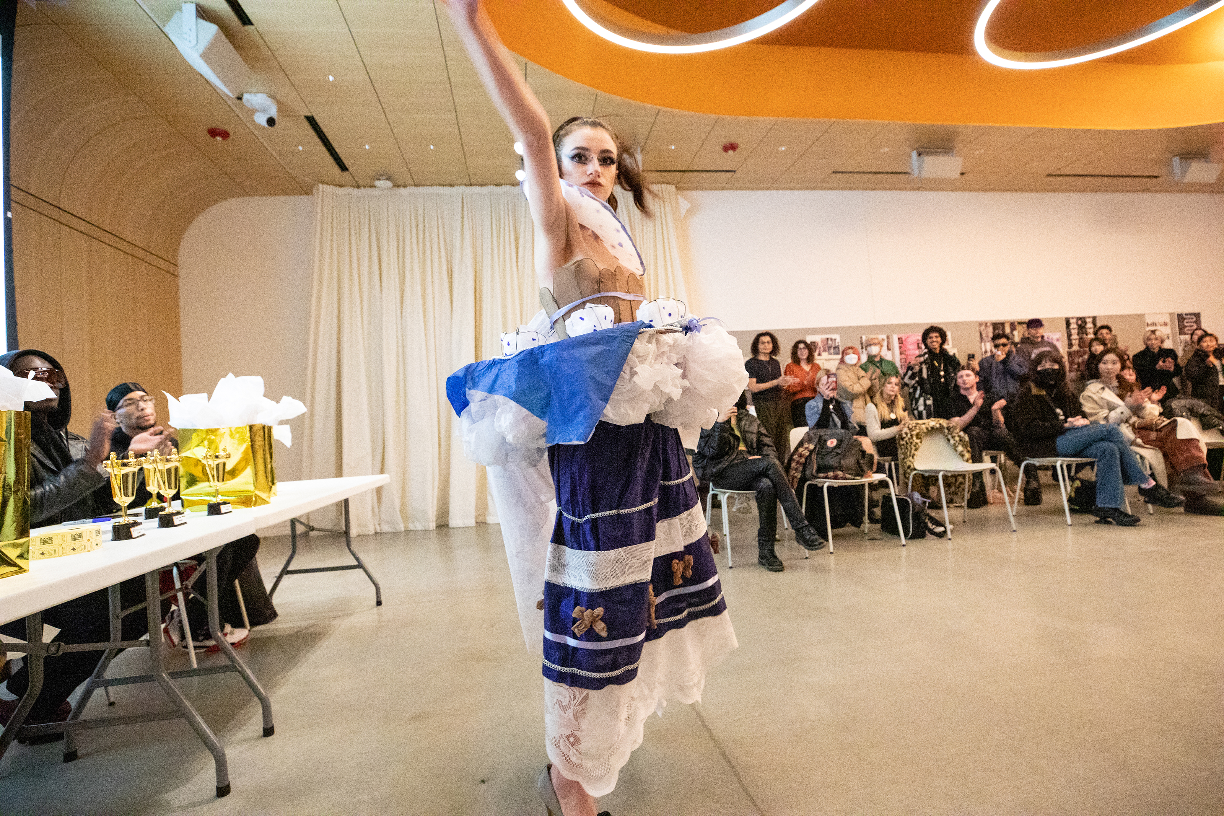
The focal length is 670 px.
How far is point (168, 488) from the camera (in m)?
1.75
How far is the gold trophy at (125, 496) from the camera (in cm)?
153.7
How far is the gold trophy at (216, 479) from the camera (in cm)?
190.0
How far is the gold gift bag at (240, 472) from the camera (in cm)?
195.0
